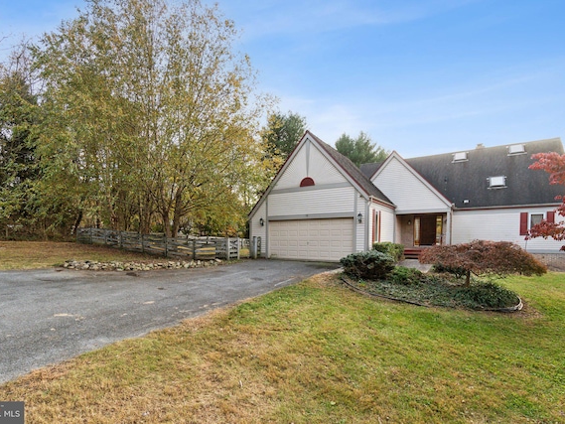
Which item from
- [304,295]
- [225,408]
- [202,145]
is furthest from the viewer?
[202,145]

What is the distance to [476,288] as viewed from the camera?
23.2ft

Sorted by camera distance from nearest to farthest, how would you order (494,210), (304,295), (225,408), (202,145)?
(225,408)
(304,295)
(202,145)
(494,210)

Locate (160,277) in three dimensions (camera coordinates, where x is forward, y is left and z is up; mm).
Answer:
(8655, 3787, -2026)

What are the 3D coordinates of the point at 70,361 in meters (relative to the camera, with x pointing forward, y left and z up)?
(3.18, 2.44, -1.72)

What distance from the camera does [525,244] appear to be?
48.5 feet

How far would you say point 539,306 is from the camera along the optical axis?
21.9 feet

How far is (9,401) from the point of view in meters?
2.45

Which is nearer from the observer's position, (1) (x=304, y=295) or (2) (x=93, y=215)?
(1) (x=304, y=295)

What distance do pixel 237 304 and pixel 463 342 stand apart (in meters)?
3.93

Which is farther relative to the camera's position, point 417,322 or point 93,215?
point 93,215

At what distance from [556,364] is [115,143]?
13.8 m

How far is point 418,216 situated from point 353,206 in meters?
6.60

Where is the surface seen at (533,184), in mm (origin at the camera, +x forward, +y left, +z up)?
(15195, -12999, 1442)

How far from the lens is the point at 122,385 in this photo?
9.15 feet

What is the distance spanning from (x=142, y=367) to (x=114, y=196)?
11045mm

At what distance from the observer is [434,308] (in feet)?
20.1

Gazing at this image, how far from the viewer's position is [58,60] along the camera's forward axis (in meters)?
11.0

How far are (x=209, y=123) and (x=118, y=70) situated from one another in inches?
156

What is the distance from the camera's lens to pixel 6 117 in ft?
44.7

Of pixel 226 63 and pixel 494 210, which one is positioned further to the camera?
pixel 494 210

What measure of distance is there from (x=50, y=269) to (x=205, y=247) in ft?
18.4

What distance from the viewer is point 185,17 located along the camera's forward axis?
11547 millimetres
